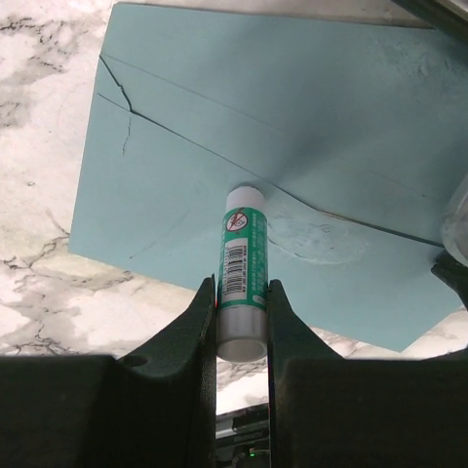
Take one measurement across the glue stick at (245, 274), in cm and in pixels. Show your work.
True size ≈ 1.8 cm
Edge pixels: (218, 274), (266, 274)
Apparent size = 266 - 218 = 48 px
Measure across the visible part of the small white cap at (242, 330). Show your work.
True size ≈ 1.9 cm
Edge pixels: (242, 305), (242, 362)
Apparent size = 362 - 305 = 57 px
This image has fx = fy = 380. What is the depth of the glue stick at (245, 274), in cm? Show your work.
Depth = focal length × true size / apparent size = 380 × 1.8 / 48 = 14.2 cm
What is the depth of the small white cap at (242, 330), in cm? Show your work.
Depth = focal length × true size / apparent size = 380 × 1.9 / 57 = 12.7 cm
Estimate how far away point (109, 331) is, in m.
0.256
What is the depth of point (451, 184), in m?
0.172
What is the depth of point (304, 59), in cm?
13.8
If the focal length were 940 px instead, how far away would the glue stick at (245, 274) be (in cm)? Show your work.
Depth = focal length × true size / apparent size = 940 × 1.8 / 48 = 35.2 cm
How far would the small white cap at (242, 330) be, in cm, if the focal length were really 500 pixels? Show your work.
Depth = focal length × true size / apparent size = 500 × 1.9 / 57 = 16.7 cm
